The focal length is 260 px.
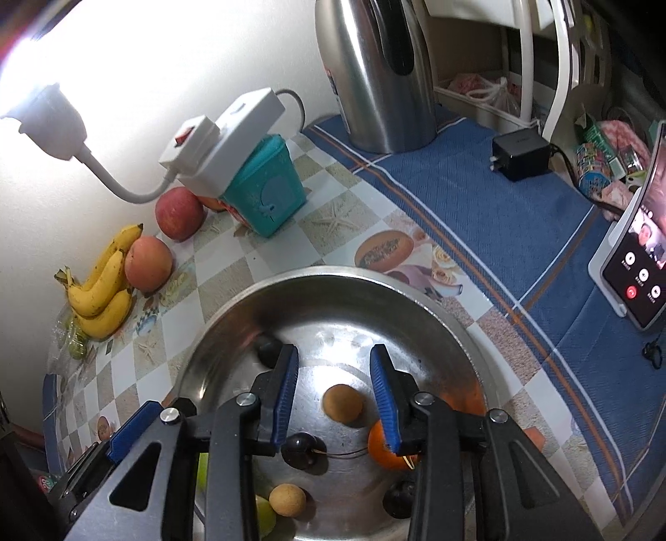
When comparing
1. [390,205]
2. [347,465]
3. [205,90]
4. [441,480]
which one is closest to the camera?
[441,480]

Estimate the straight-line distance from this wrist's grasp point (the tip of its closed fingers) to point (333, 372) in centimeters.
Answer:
5.5

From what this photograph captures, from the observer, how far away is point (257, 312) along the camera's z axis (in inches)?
7.72

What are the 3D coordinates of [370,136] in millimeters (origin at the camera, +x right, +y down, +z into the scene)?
(47, -184, 272)

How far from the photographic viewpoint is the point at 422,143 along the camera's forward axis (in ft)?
0.88

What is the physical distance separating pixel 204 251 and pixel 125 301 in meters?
0.15

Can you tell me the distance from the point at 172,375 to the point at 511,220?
367 millimetres

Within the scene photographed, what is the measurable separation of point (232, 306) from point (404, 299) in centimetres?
12.9

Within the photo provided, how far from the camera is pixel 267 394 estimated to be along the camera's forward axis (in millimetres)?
84

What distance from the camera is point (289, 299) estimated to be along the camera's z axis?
0.634 ft

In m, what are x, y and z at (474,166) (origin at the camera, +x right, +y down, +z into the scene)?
(0.161, -0.136, 0.233)

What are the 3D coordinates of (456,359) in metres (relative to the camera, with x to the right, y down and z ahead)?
(0.073, 0.043, 0.133)

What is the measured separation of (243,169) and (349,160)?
0.488ft

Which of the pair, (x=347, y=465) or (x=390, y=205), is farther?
(x=390, y=205)

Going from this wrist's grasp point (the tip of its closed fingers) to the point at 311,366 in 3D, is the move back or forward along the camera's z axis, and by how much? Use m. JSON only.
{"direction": "forward", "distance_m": 0.055}

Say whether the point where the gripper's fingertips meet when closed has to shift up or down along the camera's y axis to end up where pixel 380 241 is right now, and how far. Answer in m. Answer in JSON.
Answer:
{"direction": "up", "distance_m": 0.076}

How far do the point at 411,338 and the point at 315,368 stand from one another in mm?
73

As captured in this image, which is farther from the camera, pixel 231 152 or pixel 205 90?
pixel 205 90

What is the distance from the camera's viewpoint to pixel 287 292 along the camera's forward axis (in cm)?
19.1

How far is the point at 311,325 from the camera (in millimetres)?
197

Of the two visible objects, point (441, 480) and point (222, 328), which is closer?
point (441, 480)

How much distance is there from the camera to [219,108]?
0.933ft

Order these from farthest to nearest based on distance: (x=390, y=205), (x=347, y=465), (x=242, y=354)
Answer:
(x=390, y=205)
(x=242, y=354)
(x=347, y=465)

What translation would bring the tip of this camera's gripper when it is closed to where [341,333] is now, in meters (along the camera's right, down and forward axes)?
(0.006, -0.002, 0.059)

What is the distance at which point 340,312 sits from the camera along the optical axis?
0.19 meters

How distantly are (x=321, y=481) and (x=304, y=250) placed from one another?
0.20 meters

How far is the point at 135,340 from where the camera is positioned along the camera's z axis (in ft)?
0.84
